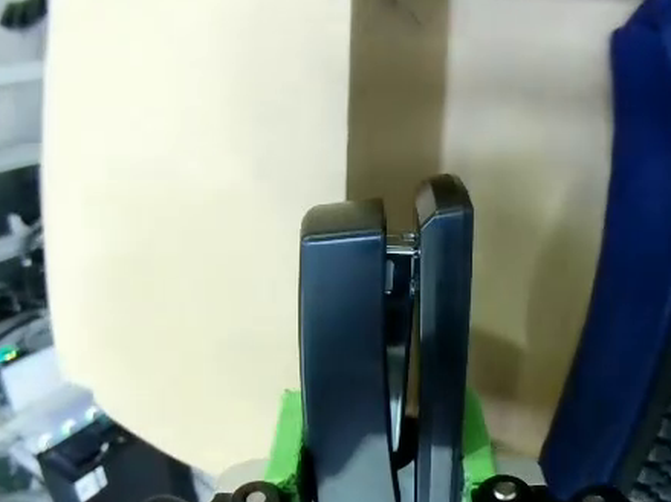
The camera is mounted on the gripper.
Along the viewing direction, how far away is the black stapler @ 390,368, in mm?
116 mm

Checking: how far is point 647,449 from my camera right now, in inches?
5.2 in

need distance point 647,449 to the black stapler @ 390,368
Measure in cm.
8.4 cm

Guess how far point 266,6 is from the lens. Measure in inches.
7.0 in

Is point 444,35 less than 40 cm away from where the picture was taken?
Yes

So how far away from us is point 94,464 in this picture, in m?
1.629 m

